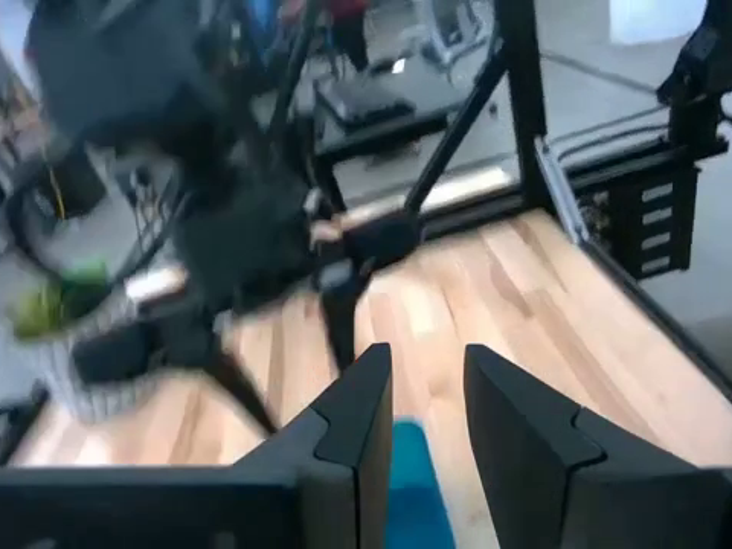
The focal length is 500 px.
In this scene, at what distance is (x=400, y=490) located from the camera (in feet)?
1.357

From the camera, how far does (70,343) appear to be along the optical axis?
1.962 ft

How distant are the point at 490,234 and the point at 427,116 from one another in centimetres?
76.4

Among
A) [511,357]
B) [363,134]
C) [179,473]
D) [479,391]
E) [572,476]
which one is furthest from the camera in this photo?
[363,134]

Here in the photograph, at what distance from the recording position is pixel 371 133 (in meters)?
1.400

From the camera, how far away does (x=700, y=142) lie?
0.706 meters

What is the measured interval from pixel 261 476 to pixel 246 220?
22.2 cm

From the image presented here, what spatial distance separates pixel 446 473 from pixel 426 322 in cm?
21.7

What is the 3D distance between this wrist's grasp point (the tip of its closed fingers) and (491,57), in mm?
574

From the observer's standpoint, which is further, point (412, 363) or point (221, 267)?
point (412, 363)

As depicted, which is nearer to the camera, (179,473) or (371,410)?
(179,473)

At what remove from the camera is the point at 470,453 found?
44.0 cm

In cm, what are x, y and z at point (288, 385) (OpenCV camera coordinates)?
(-9.5, 13.7, 61.3)

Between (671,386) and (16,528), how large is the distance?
517 mm

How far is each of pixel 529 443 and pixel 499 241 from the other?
0.694 m

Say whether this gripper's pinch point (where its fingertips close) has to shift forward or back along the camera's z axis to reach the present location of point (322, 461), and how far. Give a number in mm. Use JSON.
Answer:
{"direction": "back", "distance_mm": 50}

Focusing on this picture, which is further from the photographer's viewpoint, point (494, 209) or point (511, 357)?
point (494, 209)

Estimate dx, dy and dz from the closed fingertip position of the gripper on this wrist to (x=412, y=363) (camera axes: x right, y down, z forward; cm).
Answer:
(3.9, 8.1, 44.6)

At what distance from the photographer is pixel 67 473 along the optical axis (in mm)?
37

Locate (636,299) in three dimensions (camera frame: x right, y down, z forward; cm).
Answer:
(30.9, 2.9, 55.0)

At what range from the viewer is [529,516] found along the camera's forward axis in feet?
0.231

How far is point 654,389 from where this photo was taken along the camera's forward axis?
44.6cm

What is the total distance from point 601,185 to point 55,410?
86.2cm

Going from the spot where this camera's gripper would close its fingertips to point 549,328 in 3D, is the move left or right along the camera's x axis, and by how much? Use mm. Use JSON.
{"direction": "right", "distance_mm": 194}

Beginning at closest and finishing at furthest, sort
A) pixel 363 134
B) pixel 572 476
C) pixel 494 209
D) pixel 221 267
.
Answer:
pixel 572 476
pixel 221 267
pixel 494 209
pixel 363 134

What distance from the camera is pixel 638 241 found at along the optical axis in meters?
0.834

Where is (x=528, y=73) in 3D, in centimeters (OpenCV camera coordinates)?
(19.7, -24.3, 59.2)
